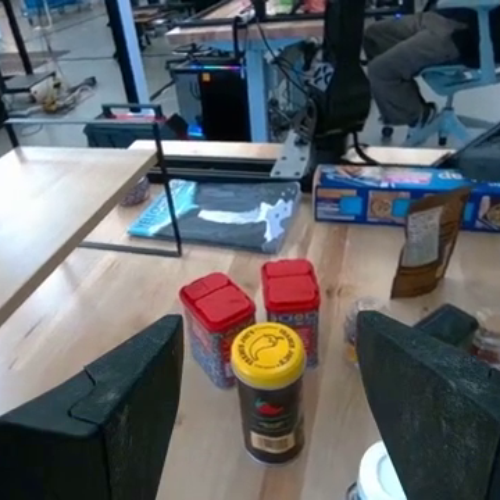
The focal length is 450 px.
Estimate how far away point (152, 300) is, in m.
0.522
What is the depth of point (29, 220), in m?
0.402
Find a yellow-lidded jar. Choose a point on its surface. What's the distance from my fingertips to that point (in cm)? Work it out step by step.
Where the fingertips would meet: pixel (265, 332), depth ≈ 11.0 cm
Yellow-lidded jar: pixel (268, 392), depth ≈ 29.2 cm
Ahead = object depth − fingertip depth = 29.2 − 11.0 = 18.2 cm
Right of the fingertips ≈ 1.9 cm
Down from the fingertips ≈ 7.1 cm
Distance = √(ahead² + right² + down²) = √(18.2² + 1.9² + 7.1²) = 19.6 cm
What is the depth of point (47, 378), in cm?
44.0
